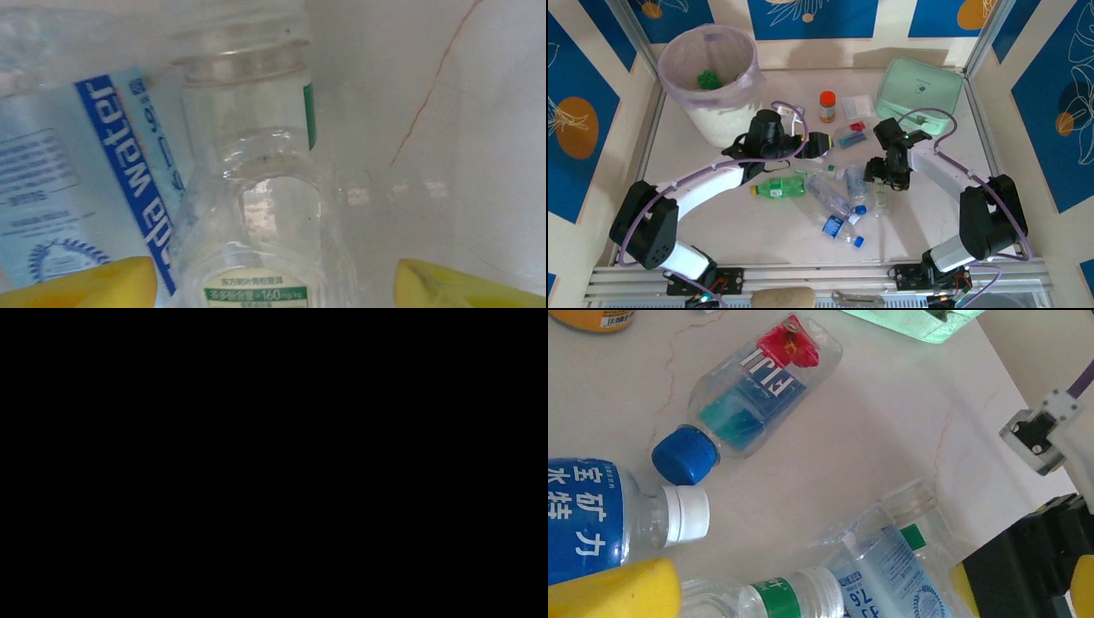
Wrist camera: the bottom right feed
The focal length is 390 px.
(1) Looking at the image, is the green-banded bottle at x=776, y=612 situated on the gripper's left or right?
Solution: I'd say left.
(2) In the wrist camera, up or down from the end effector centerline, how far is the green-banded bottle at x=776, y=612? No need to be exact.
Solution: The green-banded bottle at x=776, y=612 is 4 inches down.
